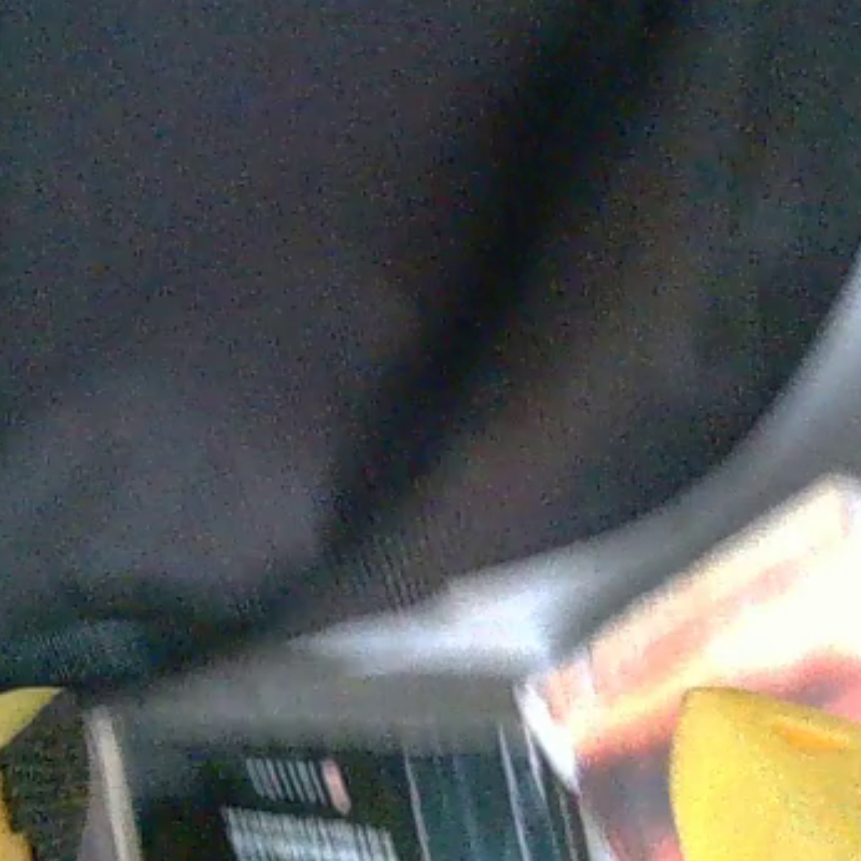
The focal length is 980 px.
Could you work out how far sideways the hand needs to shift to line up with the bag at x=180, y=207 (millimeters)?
left by 34
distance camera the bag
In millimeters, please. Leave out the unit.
176
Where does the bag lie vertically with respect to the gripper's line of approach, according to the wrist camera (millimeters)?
up by 21
